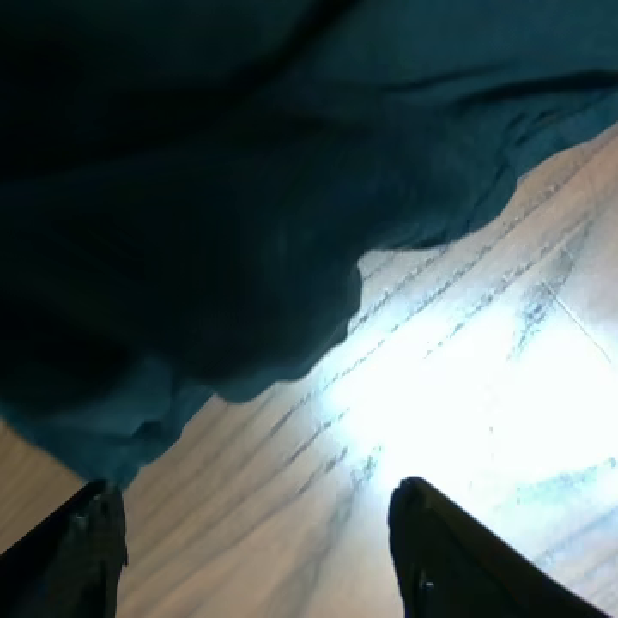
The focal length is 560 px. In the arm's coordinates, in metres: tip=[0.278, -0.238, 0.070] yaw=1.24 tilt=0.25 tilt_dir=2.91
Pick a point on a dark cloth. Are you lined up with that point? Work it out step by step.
Dark cloth: at (141, 163)
Where the gripper would land: (261, 384)
Offset right in the image ≈ -0.032 m
Offset up in the image ≈ 0.060 m
Image right, in the arm's axes = (cos(yaw), sin(yaw)) = (cos(1.24), sin(1.24)) = (0.325, 0.946)
Image up, in the arm's axes = (-sin(yaw), cos(yaw)) = (-0.946, 0.325)
Move = offset right × image right + offset up × image up = -0.032 × (0.325, 0.946) + 0.060 × (-0.946, 0.325) = (-0.067, -0.011) m
New position = tip + move = (0.278, -0.238) + (-0.067, -0.011) = (0.211, -0.249) m
Distance to move = √((-0.067)² + (-0.011)²) = 0.068 m
Lined up (within 0.02 m)? 0.068 ≥ 0.02, so no
